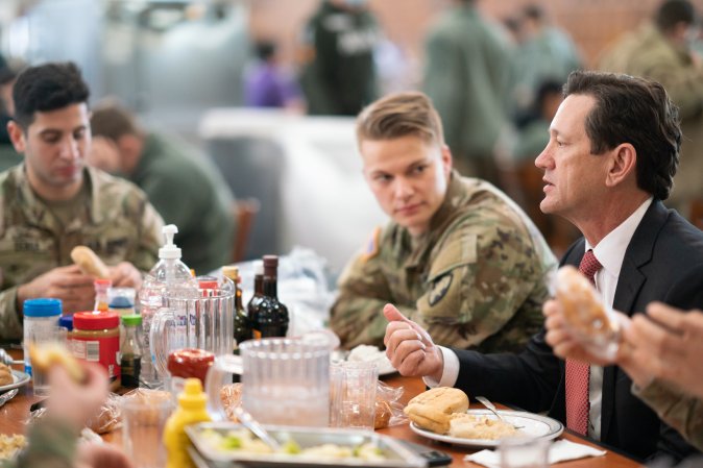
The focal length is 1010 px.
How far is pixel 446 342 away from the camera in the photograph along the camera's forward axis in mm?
2752

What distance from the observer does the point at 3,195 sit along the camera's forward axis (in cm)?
331

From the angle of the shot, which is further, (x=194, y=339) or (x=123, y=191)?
(x=123, y=191)

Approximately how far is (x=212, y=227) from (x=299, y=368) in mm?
3316

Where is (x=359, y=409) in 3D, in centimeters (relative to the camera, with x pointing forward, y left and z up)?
(216, -2, -37)

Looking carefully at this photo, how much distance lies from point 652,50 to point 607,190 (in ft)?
13.1

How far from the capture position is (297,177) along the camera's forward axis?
22.5 ft

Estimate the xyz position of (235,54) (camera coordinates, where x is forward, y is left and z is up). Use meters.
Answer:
(8.52, 0.98, 1.52)

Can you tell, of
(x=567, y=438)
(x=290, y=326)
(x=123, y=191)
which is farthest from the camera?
(x=123, y=191)

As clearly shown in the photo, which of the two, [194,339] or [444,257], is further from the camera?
[444,257]

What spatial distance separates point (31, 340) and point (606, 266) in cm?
142

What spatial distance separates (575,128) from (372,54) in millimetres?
5537

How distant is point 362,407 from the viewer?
2.16 meters

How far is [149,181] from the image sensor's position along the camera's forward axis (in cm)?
508

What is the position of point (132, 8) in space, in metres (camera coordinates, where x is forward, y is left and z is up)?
(7.94, 1.72, 1.77)

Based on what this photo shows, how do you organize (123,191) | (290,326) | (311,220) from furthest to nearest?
1. (311,220)
2. (123,191)
3. (290,326)

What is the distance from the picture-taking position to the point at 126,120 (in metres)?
4.96

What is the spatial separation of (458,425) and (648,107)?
829 mm

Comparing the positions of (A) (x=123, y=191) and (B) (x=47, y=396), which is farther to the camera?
(A) (x=123, y=191)

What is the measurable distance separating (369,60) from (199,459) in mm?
6350

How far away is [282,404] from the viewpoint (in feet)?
5.94

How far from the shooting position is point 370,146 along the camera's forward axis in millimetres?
3041

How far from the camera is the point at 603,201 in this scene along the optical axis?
2.30 m
